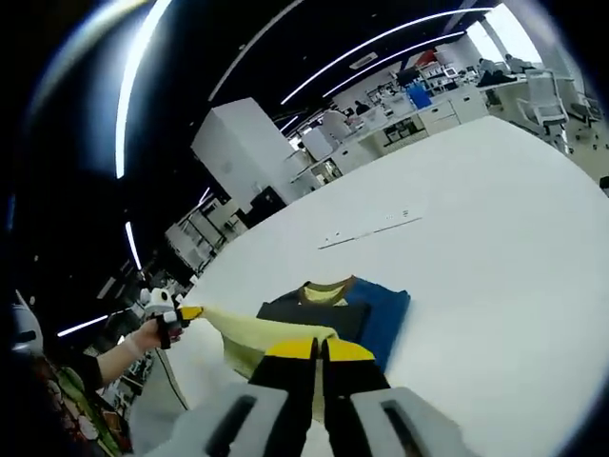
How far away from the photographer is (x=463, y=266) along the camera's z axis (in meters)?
0.229

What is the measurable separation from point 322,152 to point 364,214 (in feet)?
6.567

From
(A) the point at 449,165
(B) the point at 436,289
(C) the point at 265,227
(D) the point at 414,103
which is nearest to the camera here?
(B) the point at 436,289

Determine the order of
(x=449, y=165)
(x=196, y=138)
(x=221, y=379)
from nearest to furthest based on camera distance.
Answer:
(x=221, y=379)
(x=449, y=165)
(x=196, y=138)

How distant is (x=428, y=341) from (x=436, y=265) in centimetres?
12.4

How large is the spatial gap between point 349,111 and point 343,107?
9.64 inches

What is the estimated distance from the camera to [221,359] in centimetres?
41.3

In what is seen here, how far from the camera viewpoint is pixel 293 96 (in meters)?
4.330

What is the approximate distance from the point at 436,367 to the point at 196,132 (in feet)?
12.748

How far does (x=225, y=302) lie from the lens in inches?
27.58

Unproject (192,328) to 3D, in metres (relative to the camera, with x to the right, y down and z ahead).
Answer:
(-0.551, 0.392, 0.712)

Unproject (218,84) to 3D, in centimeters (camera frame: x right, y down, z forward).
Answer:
(-145.6, -234.6, 203.5)

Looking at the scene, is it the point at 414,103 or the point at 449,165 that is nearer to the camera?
the point at 449,165

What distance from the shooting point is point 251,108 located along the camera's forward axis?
2682 mm

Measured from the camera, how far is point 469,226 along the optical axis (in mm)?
268

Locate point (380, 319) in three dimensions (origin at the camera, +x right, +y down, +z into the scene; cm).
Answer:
(8.8, 10.8, 25.2)

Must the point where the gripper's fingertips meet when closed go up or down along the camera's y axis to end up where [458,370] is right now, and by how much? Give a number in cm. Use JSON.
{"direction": "down", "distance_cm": 8.0}

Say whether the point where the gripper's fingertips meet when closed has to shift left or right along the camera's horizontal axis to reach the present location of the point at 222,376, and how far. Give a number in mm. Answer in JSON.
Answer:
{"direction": "left", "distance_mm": 231}

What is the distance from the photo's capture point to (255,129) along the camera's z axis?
8.707ft

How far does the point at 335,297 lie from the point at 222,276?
898 mm

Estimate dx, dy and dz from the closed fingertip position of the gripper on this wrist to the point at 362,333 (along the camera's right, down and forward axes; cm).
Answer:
(5.4, 7.5, 12.9)

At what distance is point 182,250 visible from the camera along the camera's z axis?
193.70 inches

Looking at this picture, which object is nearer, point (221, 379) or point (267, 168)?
point (221, 379)

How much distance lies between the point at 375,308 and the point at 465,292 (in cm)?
13.3

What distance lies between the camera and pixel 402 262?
0.323m

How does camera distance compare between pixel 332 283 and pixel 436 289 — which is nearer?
pixel 436 289

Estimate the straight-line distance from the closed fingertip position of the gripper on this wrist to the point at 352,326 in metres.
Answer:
0.167
